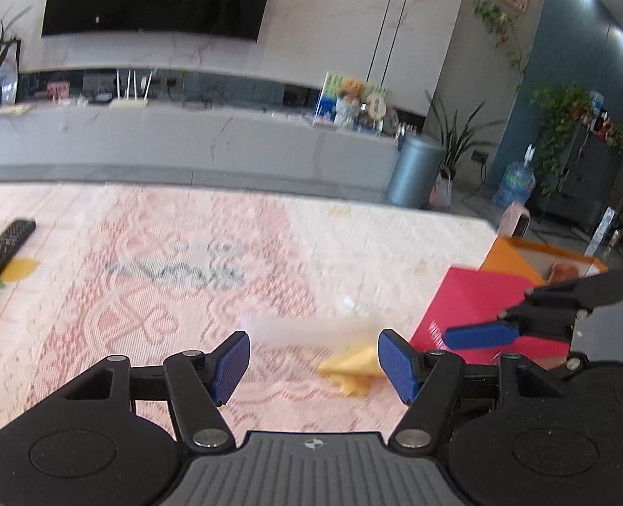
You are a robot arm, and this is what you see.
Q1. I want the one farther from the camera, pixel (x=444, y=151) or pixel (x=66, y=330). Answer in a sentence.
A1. From the camera's viewpoint, the farther of pixel (x=444, y=151) and pixel (x=66, y=330) is pixel (x=444, y=151).

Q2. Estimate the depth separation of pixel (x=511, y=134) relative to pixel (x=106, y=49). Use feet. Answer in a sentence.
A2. The front-to-back separation from pixel (x=106, y=49) back to pixel (x=511, y=134) is 3 ft.

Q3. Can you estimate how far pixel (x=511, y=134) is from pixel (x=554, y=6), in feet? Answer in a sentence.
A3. The distance of pixel (x=554, y=6) from pixel (x=511, y=134) is about 4 ft.

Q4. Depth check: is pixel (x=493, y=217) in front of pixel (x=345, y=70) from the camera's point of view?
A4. nope

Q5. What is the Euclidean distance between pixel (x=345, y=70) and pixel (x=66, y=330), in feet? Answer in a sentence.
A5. In the real scene, pixel (x=345, y=70) and pixel (x=66, y=330) are separated by 6 ft, point to point.

